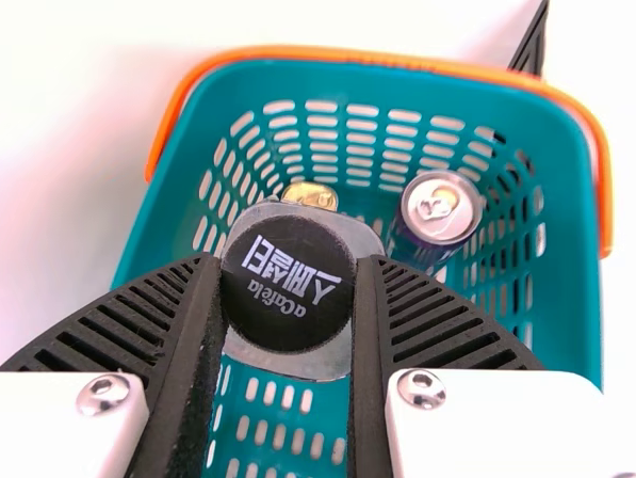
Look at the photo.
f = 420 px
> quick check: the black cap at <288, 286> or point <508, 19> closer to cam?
black cap at <288, 286>
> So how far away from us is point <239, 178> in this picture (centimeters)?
35.9
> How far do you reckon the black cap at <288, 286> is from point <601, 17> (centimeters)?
39.1
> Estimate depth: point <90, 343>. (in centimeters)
8.4
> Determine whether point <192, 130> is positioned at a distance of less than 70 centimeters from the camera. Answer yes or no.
yes
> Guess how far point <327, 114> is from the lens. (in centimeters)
35.0
